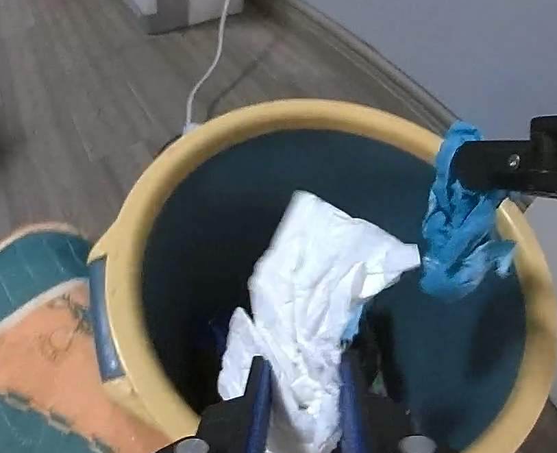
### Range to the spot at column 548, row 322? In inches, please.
8

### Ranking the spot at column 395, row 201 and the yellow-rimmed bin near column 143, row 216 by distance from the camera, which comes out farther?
spot at column 395, row 201

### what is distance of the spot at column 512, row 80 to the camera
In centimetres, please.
49

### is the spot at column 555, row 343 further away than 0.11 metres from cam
yes

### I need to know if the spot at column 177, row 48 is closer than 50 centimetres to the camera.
no

